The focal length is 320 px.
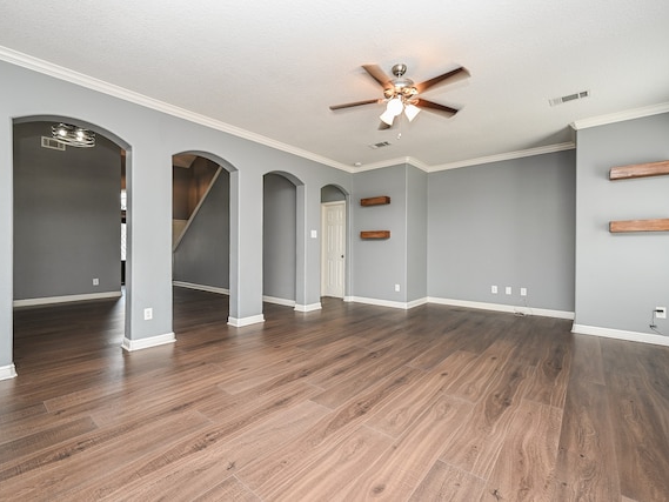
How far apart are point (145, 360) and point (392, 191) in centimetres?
471

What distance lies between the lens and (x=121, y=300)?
661cm

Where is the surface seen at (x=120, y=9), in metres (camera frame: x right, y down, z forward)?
(-1.48, -1.67, 2.20)

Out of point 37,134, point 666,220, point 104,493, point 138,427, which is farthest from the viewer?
point 37,134

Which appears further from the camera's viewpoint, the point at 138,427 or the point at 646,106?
the point at 646,106

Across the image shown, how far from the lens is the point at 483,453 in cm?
176

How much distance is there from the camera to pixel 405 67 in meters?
2.84

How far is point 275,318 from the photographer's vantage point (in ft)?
16.7

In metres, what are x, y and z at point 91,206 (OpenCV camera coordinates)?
(-5.14, -0.94, 6.70)

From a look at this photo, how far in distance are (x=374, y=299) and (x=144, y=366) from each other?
4169 millimetres

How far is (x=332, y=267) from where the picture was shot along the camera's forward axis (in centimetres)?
711

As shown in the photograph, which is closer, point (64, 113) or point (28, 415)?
point (28, 415)

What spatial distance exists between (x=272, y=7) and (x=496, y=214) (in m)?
4.99

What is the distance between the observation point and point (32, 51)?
2661mm

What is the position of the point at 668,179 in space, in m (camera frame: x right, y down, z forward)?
(3.88, -0.83, 3.67)

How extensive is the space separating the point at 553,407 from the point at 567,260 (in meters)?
3.63

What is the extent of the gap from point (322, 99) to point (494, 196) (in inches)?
151

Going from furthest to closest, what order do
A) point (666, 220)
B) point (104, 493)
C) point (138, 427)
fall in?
point (666, 220) → point (138, 427) → point (104, 493)

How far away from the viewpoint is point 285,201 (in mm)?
6264

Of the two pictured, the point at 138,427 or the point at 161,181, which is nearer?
the point at 138,427

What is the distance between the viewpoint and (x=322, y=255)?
7.24 m

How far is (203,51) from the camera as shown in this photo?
2.66 meters

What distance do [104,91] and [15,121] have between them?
790 millimetres
